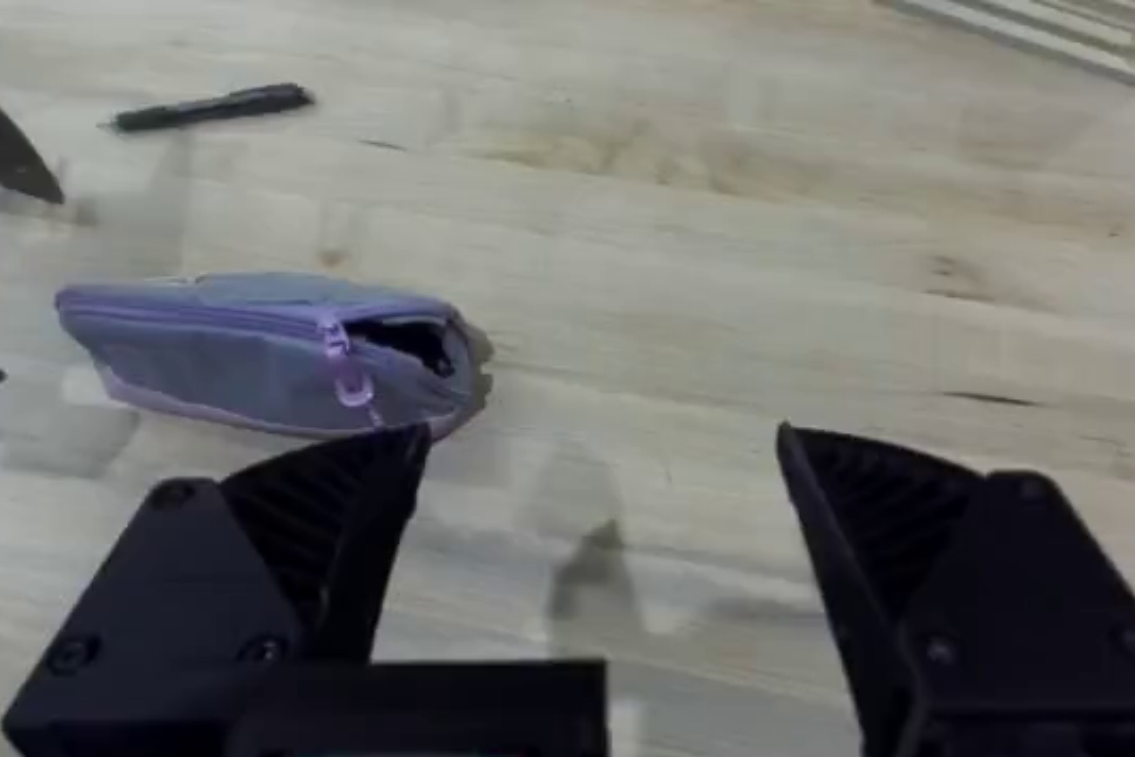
the bag distance from viewpoint ... 38.4 cm
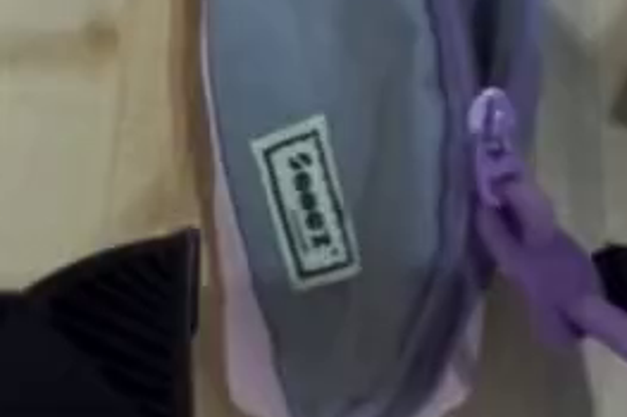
the small woven label distance from viewpoint ... 21.0 cm
